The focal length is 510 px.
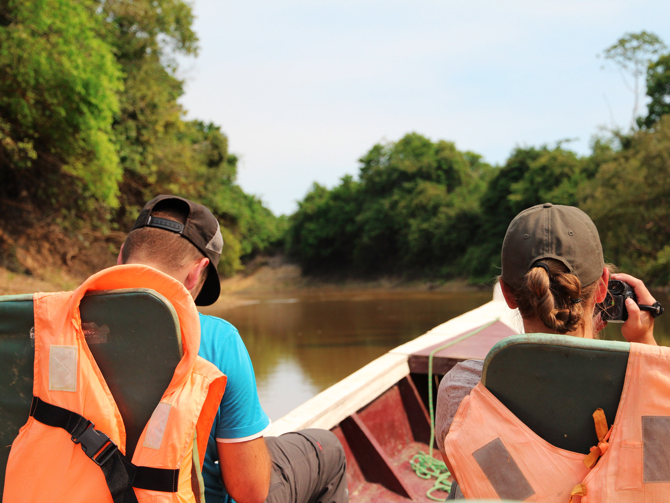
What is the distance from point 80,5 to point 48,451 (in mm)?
10127

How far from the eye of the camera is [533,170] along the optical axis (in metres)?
21.3

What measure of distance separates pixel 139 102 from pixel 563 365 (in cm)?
1263

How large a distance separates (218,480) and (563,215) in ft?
3.01

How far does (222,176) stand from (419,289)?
463 inches

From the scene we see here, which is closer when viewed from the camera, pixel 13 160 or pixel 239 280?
pixel 13 160

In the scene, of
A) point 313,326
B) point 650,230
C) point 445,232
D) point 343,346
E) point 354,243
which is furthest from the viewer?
point 354,243

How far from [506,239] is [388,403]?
1.87 m

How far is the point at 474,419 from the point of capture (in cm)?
91

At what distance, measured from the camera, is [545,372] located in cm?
85

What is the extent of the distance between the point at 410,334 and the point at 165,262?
8797 millimetres

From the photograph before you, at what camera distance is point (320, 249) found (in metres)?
30.2

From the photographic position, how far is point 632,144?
15.7 meters

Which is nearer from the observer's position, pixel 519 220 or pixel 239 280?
pixel 519 220

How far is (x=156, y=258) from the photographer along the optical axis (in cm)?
114

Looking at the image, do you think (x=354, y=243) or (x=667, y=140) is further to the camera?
(x=354, y=243)

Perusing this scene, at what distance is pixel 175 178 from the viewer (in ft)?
43.5

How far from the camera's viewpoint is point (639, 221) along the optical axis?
1401 cm

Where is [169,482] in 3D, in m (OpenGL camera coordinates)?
(-0.29, -0.40, -0.89)

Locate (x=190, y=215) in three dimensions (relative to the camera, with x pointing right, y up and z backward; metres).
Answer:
(-0.33, 0.08, -1.19)

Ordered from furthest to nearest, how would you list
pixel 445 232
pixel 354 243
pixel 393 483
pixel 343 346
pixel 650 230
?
pixel 354 243 → pixel 445 232 → pixel 650 230 → pixel 343 346 → pixel 393 483

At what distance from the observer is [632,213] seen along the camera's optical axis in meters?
13.9

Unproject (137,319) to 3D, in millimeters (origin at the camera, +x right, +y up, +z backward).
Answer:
(-352, -122, -922)
